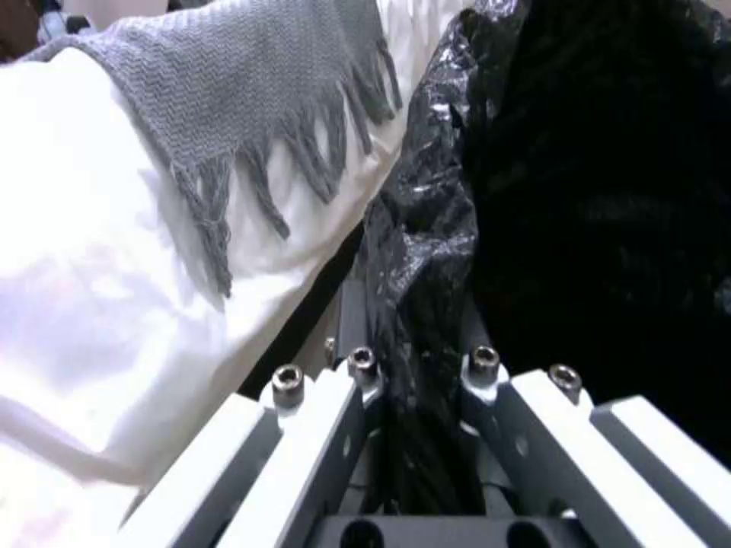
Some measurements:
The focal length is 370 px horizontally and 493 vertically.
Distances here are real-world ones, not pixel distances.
1. I'm wondering how far point <140, 313> is from point <704, 272>.
352 mm.
2. I'm wondering how far point <71, 211> is from point <40, 302>.
52 mm.
3. I'm wondering how far point <694, 188> is from point <98, 322>.
358 mm.
4. What is the depth value of point <71, 211>?
261 mm.
5. Is point <704, 272> in front of point <140, 313>, as seen from the camera? Reply YES or NO.
YES.
6. what is distance of point <40, 302> to the camera
239 mm.
7. Depth estimate for point <694, 188>, please.
173 mm.
8. Quick one: depth of point <221, 83>?
372 mm.
